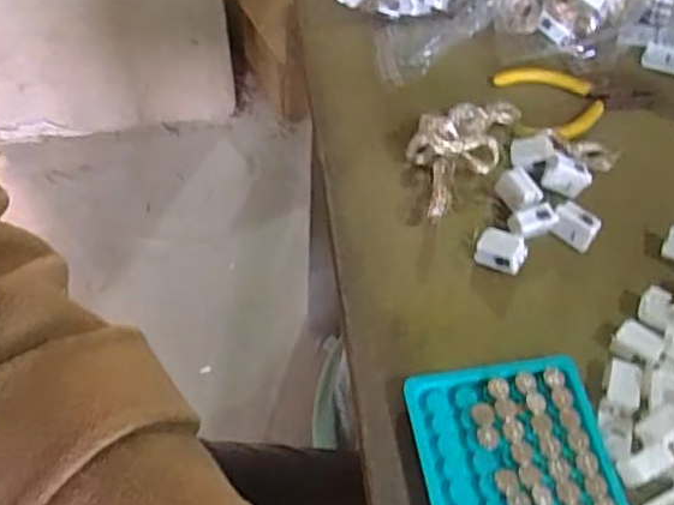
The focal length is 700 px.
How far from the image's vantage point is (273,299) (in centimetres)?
122.3

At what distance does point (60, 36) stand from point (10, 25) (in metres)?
0.073

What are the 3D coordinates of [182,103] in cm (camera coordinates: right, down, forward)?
(-28.7, -27.7, 132.3)

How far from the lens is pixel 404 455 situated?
34.5 centimetres

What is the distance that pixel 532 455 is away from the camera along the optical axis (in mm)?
336

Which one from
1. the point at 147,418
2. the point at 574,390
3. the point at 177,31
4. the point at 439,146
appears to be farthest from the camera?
the point at 177,31

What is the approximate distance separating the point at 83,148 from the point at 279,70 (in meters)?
0.399

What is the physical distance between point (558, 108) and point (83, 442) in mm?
390

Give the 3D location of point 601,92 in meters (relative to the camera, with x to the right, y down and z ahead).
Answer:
(0.187, -0.113, 0.484)

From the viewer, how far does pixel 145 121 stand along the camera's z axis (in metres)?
1.353

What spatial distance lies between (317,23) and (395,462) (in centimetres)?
32.5

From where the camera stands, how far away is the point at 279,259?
4.083 feet

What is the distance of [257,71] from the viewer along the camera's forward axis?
1.328m

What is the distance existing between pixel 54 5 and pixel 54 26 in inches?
1.57

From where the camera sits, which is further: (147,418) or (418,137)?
(418,137)

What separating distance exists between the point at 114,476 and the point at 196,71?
1121mm

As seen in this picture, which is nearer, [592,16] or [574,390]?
[574,390]

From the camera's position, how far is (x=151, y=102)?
1311 mm

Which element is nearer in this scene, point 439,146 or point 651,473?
point 651,473

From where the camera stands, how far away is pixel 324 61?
1.624ft

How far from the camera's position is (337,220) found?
1.406 feet

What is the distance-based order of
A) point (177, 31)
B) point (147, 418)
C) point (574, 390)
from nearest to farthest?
point (147, 418) < point (574, 390) < point (177, 31)

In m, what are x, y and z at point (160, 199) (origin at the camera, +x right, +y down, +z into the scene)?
(-0.329, -0.098, 1.326)
